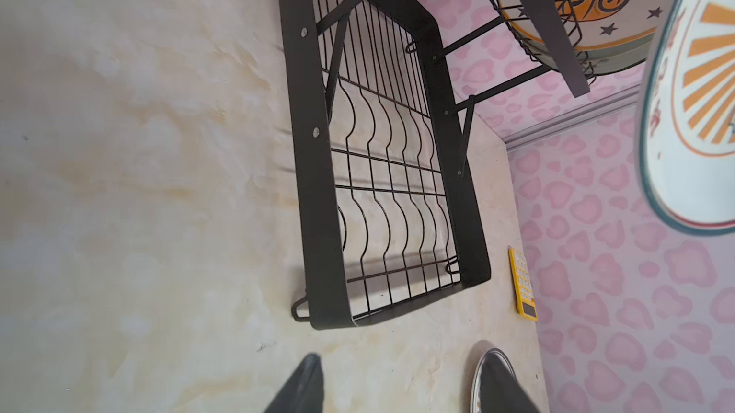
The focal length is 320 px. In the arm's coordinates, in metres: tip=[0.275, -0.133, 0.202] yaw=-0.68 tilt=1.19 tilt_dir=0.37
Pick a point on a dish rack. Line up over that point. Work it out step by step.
Dish rack: at (390, 221)
Where the gripper would land: (155, 370)
Gap right in the image ≈ 0.208 m
Gap up in the image ≈ 0.154 m
Image right, in the arm's axes = (cos(yaw), sin(yaw)) = (cos(-0.68), sin(-0.68)) = (0.778, -0.629)
Image up, in the arm's axes = (-sin(yaw), cos(yaw)) = (0.629, 0.778)
Move = gap right · image right + gap up · image up = 0.208 · (0.778, -0.629) + 0.154 · (0.629, 0.778) = (0.259, -0.011) m
Target = tip + move = (0.275, -0.133) + (0.259, -0.011) = (0.534, -0.144) m
Length of the move = √(0.259² + (-0.011)²) = 0.259 m
Already lined up (within 0.02 m)? 0.259 ≥ 0.02, so no
